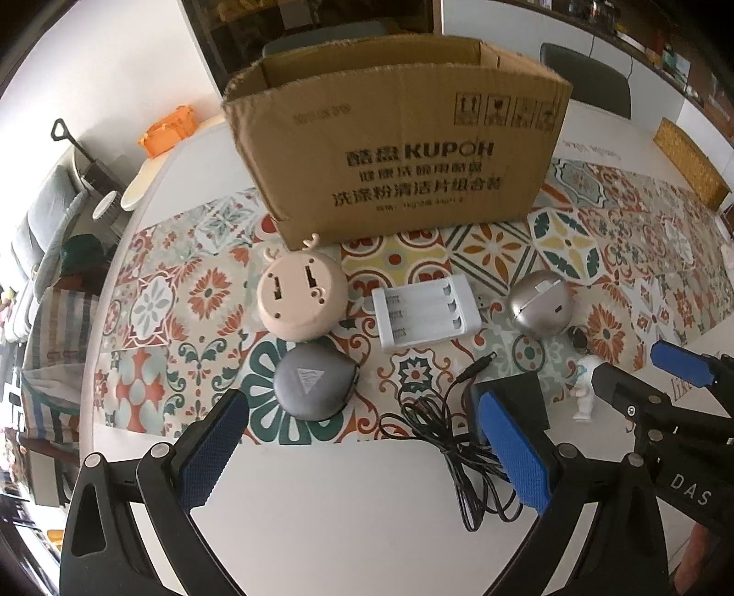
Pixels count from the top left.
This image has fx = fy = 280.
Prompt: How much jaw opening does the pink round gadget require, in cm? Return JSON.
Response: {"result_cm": 6.8}

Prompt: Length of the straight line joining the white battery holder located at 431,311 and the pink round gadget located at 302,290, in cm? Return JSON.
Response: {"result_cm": 9.6}

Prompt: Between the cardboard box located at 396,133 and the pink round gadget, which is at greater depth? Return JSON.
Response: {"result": "pink round gadget"}

